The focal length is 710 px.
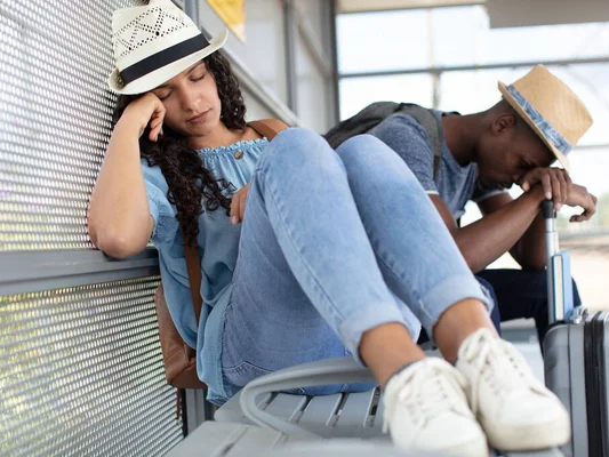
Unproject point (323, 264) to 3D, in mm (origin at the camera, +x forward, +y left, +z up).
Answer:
(976, -27, -50)

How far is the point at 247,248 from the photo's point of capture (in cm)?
126

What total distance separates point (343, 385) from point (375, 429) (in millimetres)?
294

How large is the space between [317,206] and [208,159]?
2.52 feet

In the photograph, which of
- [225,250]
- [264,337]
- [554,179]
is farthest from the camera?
[554,179]

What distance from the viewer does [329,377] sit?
1043 millimetres

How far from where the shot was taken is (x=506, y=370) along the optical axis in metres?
0.91

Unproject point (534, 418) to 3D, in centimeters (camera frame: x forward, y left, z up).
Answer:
(85, -28, -23)

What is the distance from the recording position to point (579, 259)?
5659 mm

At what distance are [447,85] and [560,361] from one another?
4.48 meters

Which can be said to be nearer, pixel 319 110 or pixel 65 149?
pixel 65 149

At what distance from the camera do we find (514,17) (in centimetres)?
573

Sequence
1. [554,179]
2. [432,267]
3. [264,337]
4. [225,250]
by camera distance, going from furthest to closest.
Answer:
1. [554,179]
2. [225,250]
3. [264,337]
4. [432,267]

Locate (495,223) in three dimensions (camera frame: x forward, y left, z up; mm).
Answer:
(2016, -544, 15)

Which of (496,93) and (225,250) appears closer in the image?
(225,250)

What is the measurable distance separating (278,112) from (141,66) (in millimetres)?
1948

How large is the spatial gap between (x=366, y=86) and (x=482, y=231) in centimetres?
392

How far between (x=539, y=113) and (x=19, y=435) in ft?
5.35

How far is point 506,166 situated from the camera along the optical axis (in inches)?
88.5

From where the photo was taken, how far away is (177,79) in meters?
1.65

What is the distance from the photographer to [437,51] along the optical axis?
575 cm

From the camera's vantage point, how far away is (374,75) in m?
5.75

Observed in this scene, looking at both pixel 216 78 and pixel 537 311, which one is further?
pixel 537 311
